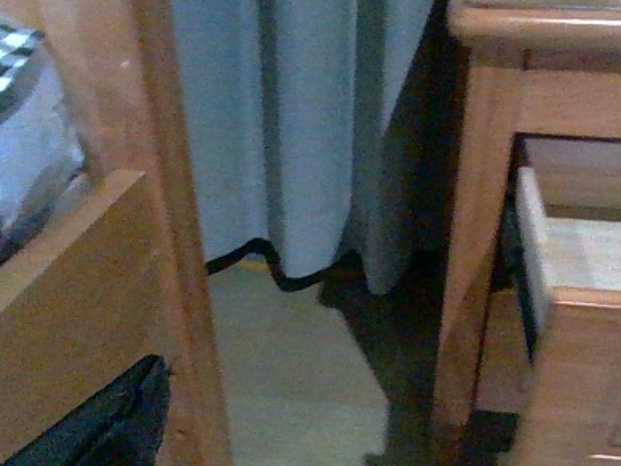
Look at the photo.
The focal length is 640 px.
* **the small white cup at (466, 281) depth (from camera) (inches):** No small white cup in view
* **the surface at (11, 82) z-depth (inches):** 14
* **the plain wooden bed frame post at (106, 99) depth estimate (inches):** 16
